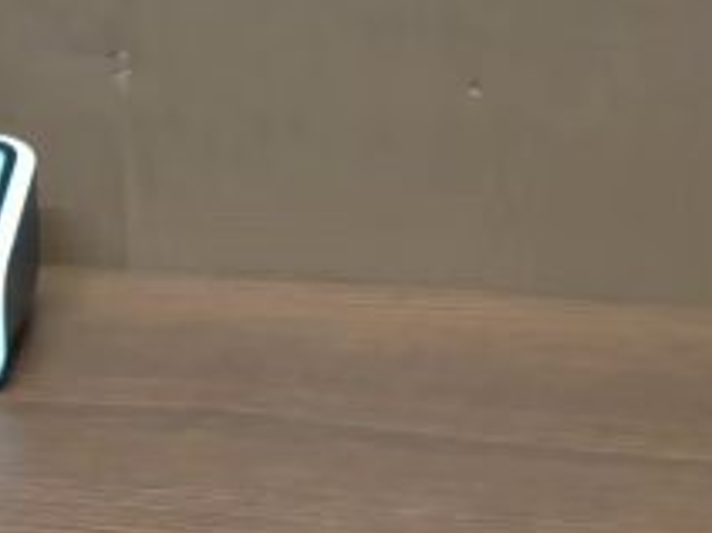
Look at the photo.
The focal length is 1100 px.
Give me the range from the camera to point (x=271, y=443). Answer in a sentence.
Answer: Looking through the camera, point (x=271, y=443) is about 47.4 cm away.
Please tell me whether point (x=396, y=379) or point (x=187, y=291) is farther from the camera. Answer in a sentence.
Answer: Of the two, point (x=396, y=379) and point (x=187, y=291), the farther is point (x=187, y=291).
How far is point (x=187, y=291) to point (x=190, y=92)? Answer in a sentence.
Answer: The direct distance between point (x=187, y=291) and point (x=190, y=92) works out to 11.0 cm.
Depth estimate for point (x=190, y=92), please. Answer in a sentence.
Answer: Point (x=190, y=92) sits 60.3 cm from the camera.
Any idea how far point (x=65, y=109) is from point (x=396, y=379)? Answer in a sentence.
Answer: From point (x=65, y=109) to point (x=396, y=379) it is 24.4 cm.
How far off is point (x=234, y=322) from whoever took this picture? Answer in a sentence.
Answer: Point (x=234, y=322) is at a depth of 58.1 cm.
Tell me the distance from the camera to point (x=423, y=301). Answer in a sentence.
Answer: The picture puts point (x=423, y=301) at a depth of 61.8 cm.
